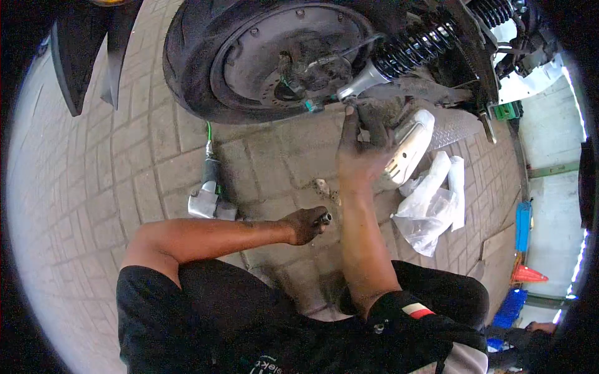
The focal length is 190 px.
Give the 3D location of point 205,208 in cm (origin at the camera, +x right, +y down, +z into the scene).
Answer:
(-25.5, 6.3, 46.5)

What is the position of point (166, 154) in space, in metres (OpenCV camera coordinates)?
(-0.438, -0.101, 0.510)

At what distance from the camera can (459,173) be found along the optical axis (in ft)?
2.273

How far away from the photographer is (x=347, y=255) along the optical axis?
12.22 inches

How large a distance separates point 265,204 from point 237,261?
0.651 ft

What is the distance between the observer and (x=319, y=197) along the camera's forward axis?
606 millimetres

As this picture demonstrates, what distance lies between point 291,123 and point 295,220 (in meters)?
0.367

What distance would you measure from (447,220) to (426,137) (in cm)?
35.5

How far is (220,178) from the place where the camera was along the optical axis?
1.754 ft

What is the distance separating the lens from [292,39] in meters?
0.197

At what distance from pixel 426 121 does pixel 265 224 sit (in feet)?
2.596

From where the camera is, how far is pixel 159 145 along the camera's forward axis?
507 mm

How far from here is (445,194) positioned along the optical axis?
57.0 cm

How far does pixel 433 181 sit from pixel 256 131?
68.4 centimetres

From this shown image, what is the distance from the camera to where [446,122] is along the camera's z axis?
0.786 m

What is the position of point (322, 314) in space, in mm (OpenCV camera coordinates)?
(78, 461, 569)

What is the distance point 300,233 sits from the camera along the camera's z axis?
0.381 m
